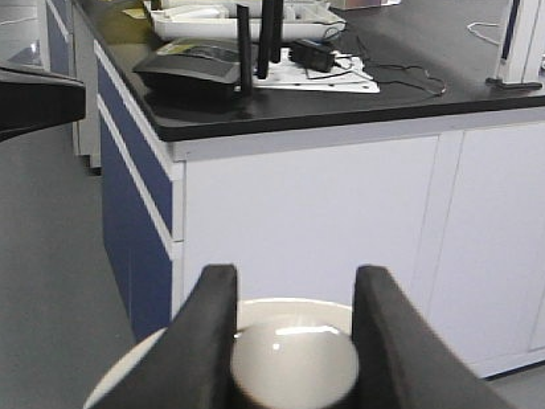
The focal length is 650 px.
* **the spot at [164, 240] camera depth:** 1.15 m
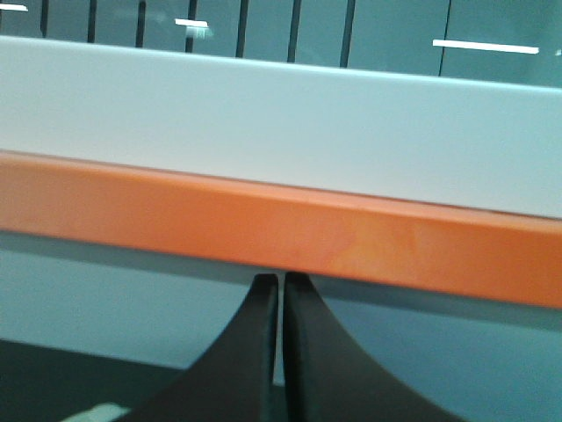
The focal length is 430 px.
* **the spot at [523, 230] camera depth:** 0.09 m
